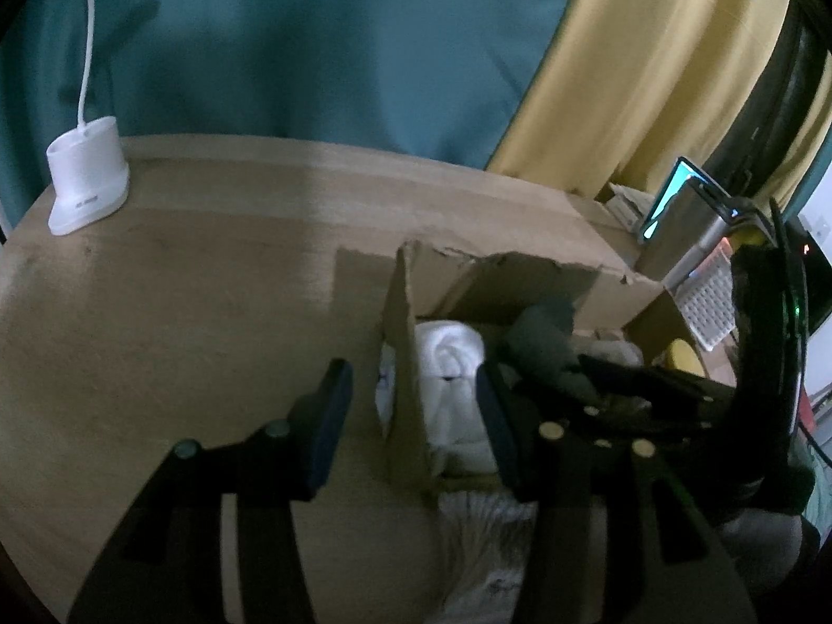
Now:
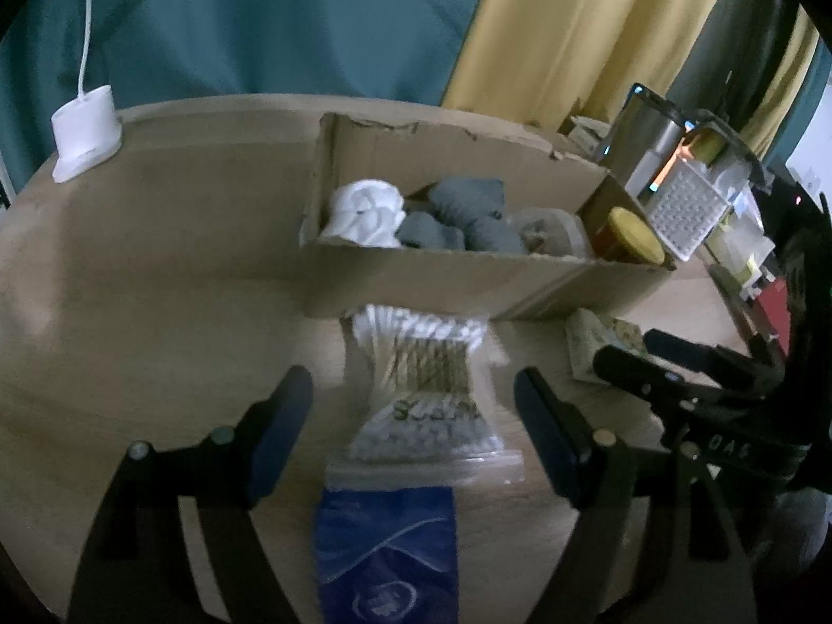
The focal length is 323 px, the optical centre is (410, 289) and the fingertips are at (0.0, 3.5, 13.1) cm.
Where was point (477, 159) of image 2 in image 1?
[554, 287]
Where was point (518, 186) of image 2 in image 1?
[585, 309]
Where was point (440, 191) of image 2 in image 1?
[522, 337]
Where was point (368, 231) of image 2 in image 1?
[462, 416]
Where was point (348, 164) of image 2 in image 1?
[422, 292]
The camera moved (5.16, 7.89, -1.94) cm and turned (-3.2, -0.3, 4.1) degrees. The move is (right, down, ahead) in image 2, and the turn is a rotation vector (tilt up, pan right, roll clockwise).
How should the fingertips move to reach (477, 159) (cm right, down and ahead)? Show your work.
Match in image 1: (554, 287)
Lens distortion: too large to triangulate
Depth by eye ~ 22.8 cm
Right of the camera ~ 5.1 cm
Down from the camera ~ -9.9 cm
Offset = (right, down, depth) - fingertips = (5.1, -9.9, 22.8) - (0.0, 3.5, 13.1) = (5.1, -13.4, 9.7) cm
Would the fingertips close on that exact spot? no
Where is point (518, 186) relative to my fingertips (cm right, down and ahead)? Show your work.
Match in image 1: (585, 309)
Lens distortion: too large to triangulate
Depth by eye ~ 25.2 cm
Right of the camera ~ 9.1 cm
Down from the camera ~ -8.7 cm
Offset = (right, down, depth) - fingertips = (9.1, -8.7, 25.2) - (0.0, 3.5, 13.1) = (9.1, -12.2, 12.1) cm
Would the fingertips close on that exact spot? no
